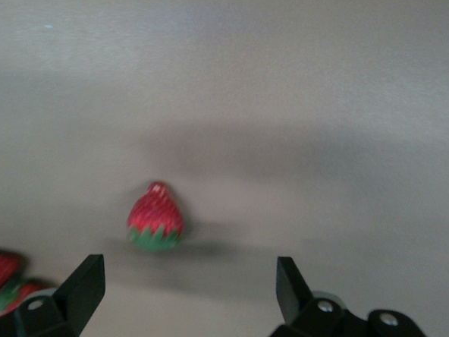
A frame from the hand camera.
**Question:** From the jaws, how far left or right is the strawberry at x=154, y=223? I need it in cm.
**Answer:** left 2.0 cm

